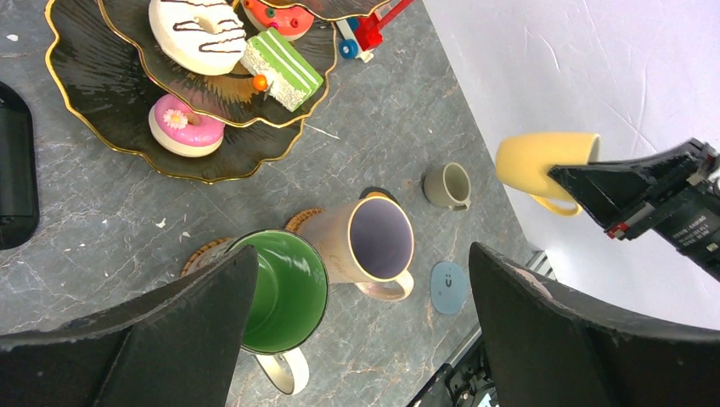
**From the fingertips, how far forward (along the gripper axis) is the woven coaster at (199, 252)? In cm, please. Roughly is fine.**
~12 centimetres.

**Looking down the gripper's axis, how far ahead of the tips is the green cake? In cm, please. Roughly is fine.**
~21 centimetres.

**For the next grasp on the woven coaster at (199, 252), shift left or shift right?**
Left.

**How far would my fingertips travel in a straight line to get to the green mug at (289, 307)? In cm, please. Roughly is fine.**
~22 centimetres.

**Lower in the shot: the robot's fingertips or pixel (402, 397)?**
Pixel (402, 397).

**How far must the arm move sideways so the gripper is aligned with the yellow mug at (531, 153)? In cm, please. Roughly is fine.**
20 centimetres right.

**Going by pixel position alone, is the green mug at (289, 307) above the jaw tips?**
No.

